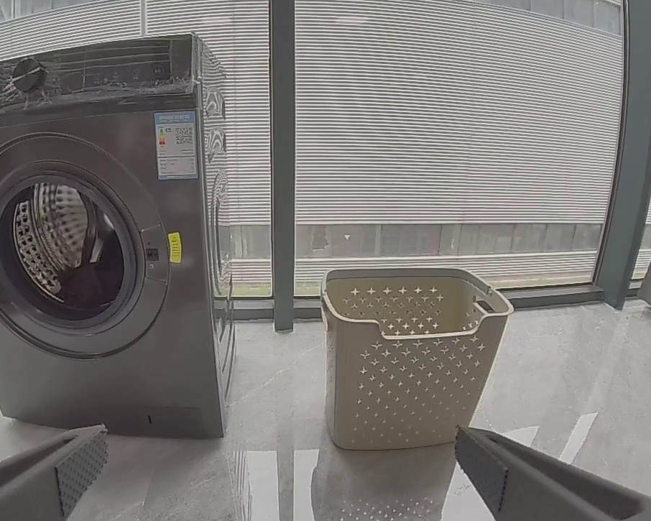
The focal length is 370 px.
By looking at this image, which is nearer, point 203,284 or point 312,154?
point 203,284

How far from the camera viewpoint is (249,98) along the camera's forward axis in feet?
3.70

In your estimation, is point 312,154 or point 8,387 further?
point 312,154

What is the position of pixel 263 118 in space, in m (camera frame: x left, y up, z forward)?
(0.195, 0.460, 1.147)

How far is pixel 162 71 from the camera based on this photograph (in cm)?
50.1

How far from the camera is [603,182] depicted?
142.9cm

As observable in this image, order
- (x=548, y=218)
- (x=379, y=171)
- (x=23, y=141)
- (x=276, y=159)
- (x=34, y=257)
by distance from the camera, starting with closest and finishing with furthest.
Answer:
(x=23, y=141) < (x=34, y=257) < (x=276, y=159) < (x=379, y=171) < (x=548, y=218)

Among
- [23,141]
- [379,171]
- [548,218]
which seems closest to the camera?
[23,141]

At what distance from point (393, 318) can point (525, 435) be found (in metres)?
0.45

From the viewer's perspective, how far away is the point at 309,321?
1359 mm

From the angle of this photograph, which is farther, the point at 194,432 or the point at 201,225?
the point at 194,432

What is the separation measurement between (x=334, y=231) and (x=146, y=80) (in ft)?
2.91

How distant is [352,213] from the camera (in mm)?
1301

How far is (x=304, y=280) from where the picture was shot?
136.2 cm

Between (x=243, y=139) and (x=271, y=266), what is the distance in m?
0.43

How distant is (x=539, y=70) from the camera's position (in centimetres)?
120.3

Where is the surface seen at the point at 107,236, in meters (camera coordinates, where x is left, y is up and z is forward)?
(0.434, 0.047, 0.666)

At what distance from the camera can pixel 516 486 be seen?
0.249ft

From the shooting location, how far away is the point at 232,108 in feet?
3.65

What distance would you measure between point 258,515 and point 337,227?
0.93 metres

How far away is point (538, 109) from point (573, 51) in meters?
0.29

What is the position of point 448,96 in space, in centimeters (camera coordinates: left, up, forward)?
(-43.1, 55.1, 119.2)

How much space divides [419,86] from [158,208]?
96.7cm
